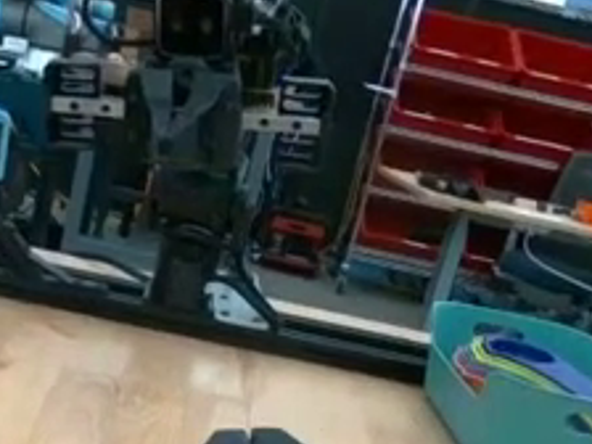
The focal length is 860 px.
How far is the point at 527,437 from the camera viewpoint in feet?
1.93

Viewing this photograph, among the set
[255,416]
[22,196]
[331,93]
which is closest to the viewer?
[331,93]

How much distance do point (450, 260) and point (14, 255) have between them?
9.199ft

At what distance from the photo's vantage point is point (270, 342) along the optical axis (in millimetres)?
739

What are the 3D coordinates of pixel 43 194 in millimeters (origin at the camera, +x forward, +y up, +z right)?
(2666, 91, -807)

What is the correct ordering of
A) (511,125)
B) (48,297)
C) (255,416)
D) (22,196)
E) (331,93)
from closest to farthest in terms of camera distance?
(331,93), (255,416), (48,297), (22,196), (511,125)

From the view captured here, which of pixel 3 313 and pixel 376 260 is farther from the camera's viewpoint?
pixel 376 260

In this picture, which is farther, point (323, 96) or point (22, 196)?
point (22, 196)

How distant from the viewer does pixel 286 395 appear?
65.4 centimetres

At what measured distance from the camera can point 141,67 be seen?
526mm

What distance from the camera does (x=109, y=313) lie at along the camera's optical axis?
0.72 m

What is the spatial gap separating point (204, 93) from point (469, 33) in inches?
151.07

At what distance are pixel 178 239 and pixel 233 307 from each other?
8.4cm

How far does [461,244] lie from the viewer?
10.979 feet

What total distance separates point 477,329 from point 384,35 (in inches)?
143.59

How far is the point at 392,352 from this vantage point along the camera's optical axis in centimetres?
77.4

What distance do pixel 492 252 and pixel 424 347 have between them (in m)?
3.05

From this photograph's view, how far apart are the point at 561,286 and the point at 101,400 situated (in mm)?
3340

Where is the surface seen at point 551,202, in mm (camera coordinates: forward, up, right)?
(3839, 69, 1047)

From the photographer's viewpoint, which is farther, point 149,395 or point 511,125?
point 511,125

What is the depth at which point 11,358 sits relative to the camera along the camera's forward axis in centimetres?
58.3

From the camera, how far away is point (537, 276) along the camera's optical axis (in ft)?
12.08

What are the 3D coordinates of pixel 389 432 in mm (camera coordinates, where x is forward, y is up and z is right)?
(638, -156, 67)
